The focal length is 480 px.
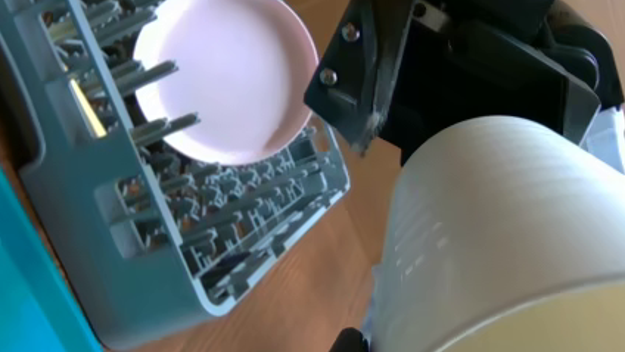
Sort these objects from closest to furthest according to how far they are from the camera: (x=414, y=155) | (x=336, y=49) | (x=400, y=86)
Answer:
(x=414, y=155) → (x=336, y=49) → (x=400, y=86)

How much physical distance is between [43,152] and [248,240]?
11.20 inches

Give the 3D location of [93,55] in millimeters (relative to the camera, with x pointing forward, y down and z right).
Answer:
(368, -87, -156)

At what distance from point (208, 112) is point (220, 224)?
0.423 ft

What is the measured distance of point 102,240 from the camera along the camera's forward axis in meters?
0.397

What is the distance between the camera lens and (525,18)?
0.646 feet

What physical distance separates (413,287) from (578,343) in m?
0.058

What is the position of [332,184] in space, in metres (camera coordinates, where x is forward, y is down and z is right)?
(0.811, 0.015, 0.036)

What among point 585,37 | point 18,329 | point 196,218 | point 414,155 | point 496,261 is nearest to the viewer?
point 496,261

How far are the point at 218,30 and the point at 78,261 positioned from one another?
26.2cm

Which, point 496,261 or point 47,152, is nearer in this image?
point 496,261

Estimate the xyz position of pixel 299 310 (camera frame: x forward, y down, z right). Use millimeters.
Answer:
(729, 203, -17)

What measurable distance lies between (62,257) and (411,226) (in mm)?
387

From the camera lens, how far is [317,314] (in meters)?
0.774

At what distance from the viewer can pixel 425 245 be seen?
82 mm

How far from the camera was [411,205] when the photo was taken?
0.102m

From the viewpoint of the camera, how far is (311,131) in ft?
2.661

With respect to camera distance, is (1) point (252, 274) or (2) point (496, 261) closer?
(2) point (496, 261)

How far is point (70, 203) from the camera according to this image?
0.397 m

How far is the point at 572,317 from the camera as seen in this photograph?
0.347ft

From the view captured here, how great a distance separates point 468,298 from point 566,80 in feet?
0.542

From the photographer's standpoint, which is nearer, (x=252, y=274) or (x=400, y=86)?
(x=400, y=86)

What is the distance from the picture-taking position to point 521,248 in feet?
0.214
